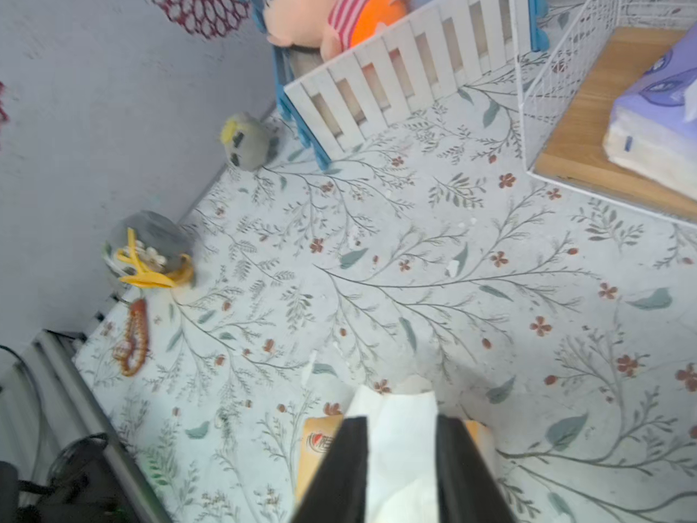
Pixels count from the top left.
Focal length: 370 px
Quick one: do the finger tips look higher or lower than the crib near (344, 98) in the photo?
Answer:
Lower
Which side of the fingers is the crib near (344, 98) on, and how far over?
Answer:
Left by 0.07 m
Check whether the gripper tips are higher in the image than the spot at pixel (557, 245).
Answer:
No
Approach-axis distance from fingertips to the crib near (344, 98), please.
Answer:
0.37 m
